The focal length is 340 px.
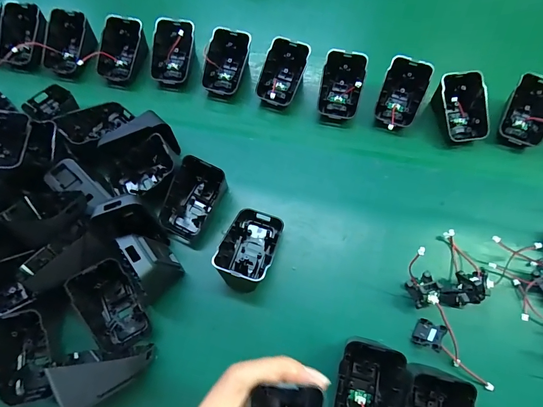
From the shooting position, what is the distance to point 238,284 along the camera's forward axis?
30.4cm

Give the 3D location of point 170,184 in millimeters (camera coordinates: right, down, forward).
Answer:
(-90, -16, 306)

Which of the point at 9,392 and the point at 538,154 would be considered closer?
the point at 9,392

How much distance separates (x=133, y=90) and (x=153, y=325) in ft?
0.859

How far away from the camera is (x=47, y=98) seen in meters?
0.364

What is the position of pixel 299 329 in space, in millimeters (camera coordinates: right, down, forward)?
(23, 105, 288)

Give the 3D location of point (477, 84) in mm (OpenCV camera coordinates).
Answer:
(211, -122, 354)

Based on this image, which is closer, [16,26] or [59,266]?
[59,266]

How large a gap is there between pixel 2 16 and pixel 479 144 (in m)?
0.547

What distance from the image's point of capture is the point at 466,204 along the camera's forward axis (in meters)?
0.333

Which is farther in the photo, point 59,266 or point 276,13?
point 276,13

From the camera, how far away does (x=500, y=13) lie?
77.2cm

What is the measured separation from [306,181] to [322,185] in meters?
0.016

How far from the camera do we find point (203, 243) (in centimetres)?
31.8

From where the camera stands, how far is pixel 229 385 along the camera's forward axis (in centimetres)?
19.4

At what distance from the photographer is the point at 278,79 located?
0.381 meters

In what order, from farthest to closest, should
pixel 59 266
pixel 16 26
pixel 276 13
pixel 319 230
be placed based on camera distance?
pixel 276 13
pixel 16 26
pixel 319 230
pixel 59 266

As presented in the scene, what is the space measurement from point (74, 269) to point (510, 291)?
0.362 m

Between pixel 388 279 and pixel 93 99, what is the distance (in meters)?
0.372

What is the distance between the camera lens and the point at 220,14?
0.809 metres

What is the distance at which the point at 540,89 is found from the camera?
1.158ft

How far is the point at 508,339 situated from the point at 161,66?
16.82 inches

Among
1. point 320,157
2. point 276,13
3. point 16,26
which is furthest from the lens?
point 276,13
